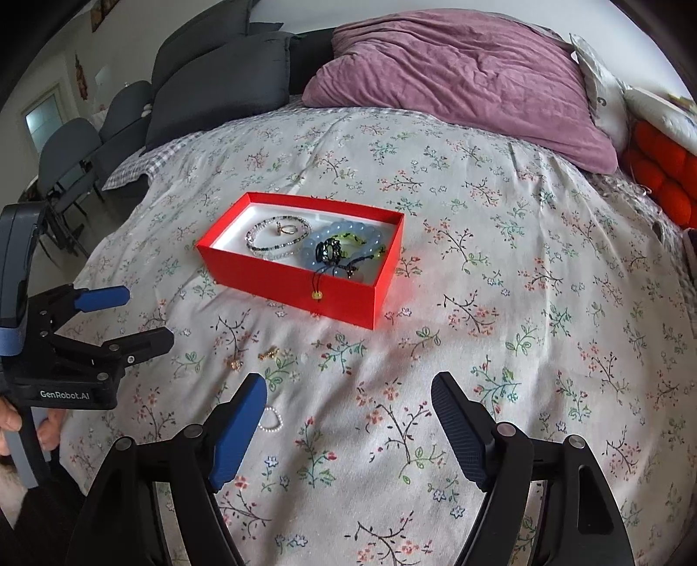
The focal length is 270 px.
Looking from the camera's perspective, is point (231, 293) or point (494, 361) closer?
point (494, 361)

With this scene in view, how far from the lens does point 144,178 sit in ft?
1.96

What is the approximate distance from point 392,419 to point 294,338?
104 millimetres

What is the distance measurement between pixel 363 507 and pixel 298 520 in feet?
0.15

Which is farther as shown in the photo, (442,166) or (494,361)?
(442,166)

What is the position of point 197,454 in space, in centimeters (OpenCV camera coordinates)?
(-4.5, 4.4, 6.1)

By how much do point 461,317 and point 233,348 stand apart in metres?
0.20

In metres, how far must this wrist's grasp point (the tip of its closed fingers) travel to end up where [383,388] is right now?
0.07

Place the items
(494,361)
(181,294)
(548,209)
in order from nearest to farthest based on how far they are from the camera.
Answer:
(494,361), (181,294), (548,209)

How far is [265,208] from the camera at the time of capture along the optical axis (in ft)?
0.89

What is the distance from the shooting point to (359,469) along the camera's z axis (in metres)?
0.16

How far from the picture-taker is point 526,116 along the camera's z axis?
384 millimetres

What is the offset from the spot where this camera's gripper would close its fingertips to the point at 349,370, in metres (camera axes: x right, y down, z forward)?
(-0.001, 0.013, 0.073)

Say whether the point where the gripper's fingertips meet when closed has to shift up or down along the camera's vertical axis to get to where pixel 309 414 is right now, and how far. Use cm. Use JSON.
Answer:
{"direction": "down", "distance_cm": 4.4}

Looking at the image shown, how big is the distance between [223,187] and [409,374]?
40.1 centimetres

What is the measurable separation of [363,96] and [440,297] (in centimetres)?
55.5

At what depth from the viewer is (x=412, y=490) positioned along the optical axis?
0.475 ft

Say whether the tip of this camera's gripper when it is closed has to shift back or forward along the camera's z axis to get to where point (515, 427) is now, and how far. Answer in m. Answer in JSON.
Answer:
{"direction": "back", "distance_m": 0.060}

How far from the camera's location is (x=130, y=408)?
0.589 feet

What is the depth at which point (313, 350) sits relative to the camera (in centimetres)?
21.5

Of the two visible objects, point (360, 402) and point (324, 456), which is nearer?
point (324, 456)

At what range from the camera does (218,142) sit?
19.65 inches

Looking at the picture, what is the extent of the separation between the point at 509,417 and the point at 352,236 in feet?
0.66

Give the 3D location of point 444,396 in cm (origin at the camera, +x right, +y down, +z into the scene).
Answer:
(3.8, 3.6, 9.9)

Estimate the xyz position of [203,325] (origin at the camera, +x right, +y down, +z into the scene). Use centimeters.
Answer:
(-14.4, 1.9, 23.6)

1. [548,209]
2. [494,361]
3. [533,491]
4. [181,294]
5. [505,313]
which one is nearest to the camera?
[533,491]

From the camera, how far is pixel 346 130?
392 mm
